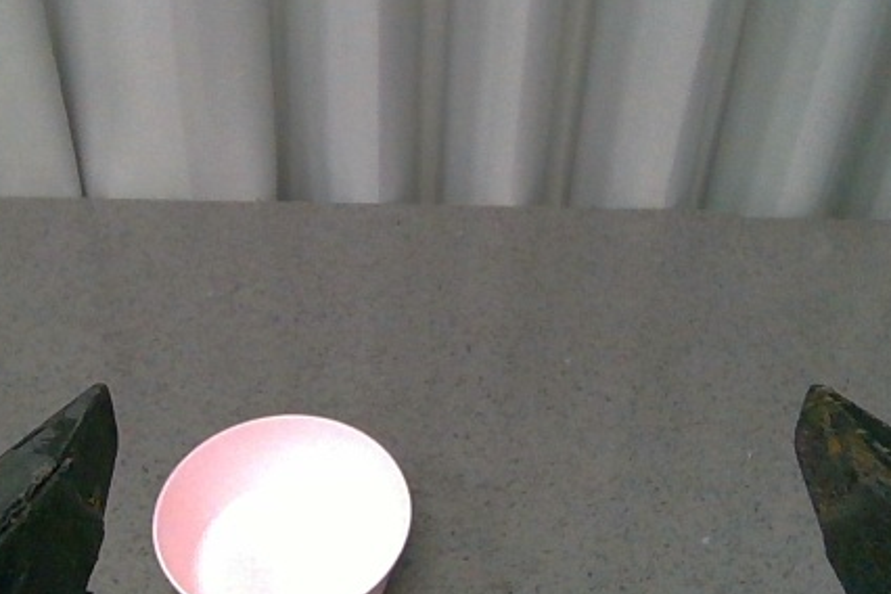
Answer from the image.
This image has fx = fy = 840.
Counting only the direction the gripper points, the bowl at 283,517 is ahead of the jaw tips by 229 millimeters.
Lining up the fingers on the bowl at 283,517 means moving them 56 millimeters to the left and 291 millimeters down.
